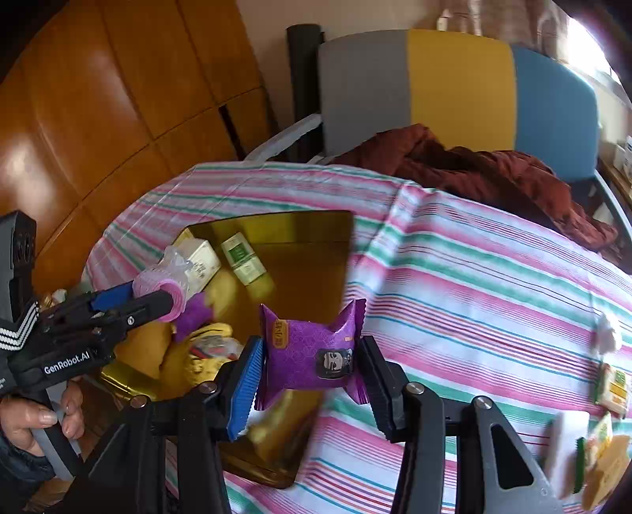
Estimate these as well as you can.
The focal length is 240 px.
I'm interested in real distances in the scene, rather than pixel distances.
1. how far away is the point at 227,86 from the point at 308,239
Around 116.7 cm.
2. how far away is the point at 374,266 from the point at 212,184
Around 50.0 cm.
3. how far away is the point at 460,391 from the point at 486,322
Around 8.1 cm.
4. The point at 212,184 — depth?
Around 57.4 cm.
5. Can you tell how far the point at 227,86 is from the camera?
Around 90.4 cm.
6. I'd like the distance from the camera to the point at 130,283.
Around 18.3 cm.
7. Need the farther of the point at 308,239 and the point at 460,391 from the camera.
The point at 308,239.
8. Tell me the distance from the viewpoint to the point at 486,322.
Around 20.2 cm.
